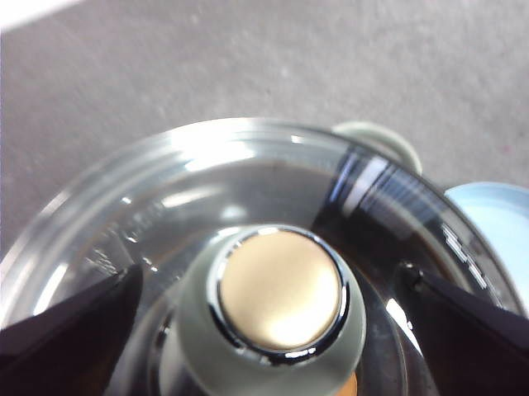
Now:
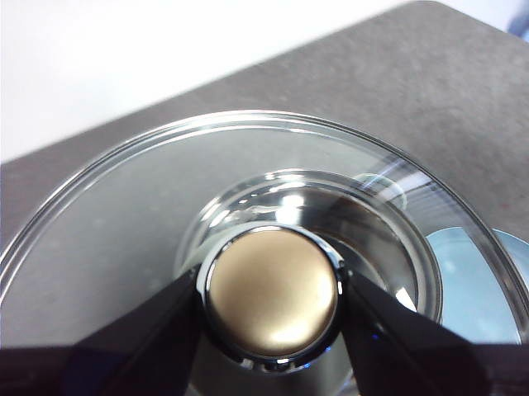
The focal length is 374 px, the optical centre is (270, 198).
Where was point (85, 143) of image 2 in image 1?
out of view
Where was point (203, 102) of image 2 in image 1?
[71, 30]
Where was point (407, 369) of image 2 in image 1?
on the gripper
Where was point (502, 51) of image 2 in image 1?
out of view
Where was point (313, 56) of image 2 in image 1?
out of view
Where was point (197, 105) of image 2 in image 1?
[62, 35]
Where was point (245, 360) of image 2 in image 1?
moved
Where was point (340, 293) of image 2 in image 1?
moved
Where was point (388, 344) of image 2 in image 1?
on the gripper
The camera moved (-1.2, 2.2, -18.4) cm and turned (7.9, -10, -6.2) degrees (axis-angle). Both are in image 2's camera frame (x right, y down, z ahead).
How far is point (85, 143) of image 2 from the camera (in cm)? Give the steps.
In image 1: out of view, so can't triangulate
Depth ≈ 64.1 cm
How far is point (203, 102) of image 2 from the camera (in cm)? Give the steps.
In image 1: (71, 30)
Lens distortion: small
With the camera's turn undone = (71, 30) rotated by (-7.9, 10, 6.2) degrees = (170, 83)
Shift in x = 170 - 203 = -33 px
Pixels from centre = 170 - 270 = -100 px
Depth = (focal length * move right - pixels from centre * move ahead) / shift = (374 * (-1.2) - (-100) * (-18.4)) / (-33) = (-448.8 - 1840) / (-33) = -2288.8 / (-33) = 69.4 cm
